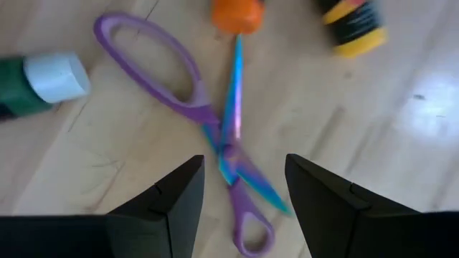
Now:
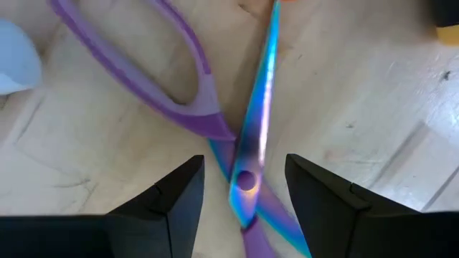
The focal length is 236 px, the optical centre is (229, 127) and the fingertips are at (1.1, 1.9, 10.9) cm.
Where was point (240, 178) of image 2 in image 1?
[225, 149]
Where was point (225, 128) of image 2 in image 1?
[212, 115]
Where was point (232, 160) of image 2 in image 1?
[218, 137]
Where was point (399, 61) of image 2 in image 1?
[317, 68]
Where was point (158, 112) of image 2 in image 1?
[167, 106]
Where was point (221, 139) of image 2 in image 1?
[210, 122]
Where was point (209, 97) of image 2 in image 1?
[201, 95]
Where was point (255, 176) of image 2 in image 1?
[235, 148]
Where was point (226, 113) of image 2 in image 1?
[212, 105]
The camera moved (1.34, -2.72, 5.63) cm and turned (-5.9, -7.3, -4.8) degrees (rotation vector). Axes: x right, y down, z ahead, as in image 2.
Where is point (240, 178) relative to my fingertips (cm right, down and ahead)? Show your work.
Same point in image 1: (225, 149)
Lens distortion: small
Corrected for the turn = (225, 149) rotated by (5.9, 7.3, 4.8) degrees = (254, 126)
Shift in y = 126 - 178 = -52 px
Pixels from centre = 126 - 127 = -1 px
Depth = (focal length * move down - pixels from centre * move ahead) / shift = (236 * (-2.72) - (-1) * 5.63) / (-52) = (-641.92 - (-5.63)) / (-52) = -636.29 / (-52) = 12.2 cm
Right of the camera = (x - centre x) * depth / focal length = (240 - 229) * 12.2 / 236 = 0.6 cm
Down from the camera = (y - centre y) * depth / focal length = (178 - 127) * 12.2 / 236 = 2.6 cm
Offset = (right, down, depth) - fingertips = (0.6, 2.6, 12.2) - (1.1, 1.9, 10.9) = (-0.5, 0.7, 1.3) cm
Would closing now pinch that exact spot? maybe
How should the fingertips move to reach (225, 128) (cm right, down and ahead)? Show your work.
Same point in image 1: (212, 115)
Lens distortion: small
Corrected for the turn = (212, 115) rotated by (5.9, 7.3, 4.8) degrees = (244, 90)
Shift in y = 90 - 128 = -38 px
Pixels from centre = 90 - 127 = -37 px
Depth = (focal length * move down - pixels from centre * move ahead) / shift = (236 * (-2.72) - (-37) * 5.63) / (-38) = (-641.92 - (-208.31)) / (-38) = -433.61 / (-38) = 11.4 cm
Right of the camera = (x - centre x) * depth / focal length = (225 - 229) * 11.4 / 236 = -0.2 cm
Down from the camera = (y - centre y) * depth / focal length = (128 - 127) * 11.4 / 236 = 0.0 cm
Offset = (right, down, depth) - fingertips = (-0.2, 0.0, 11.4) - (1.1, 1.9, 10.9) = (-1.3, -1.9, 0.5) cm
Would closing now pinch that exact spot? maybe
